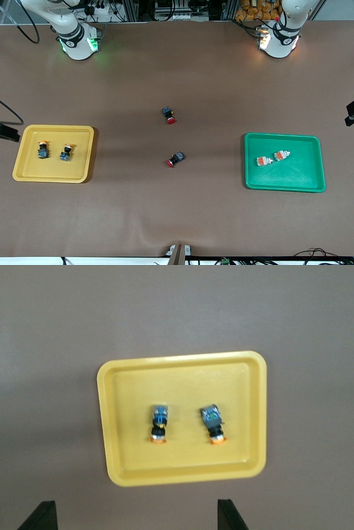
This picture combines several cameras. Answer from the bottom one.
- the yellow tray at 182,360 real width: 13.1 inches.
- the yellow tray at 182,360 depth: 21.1 inches.
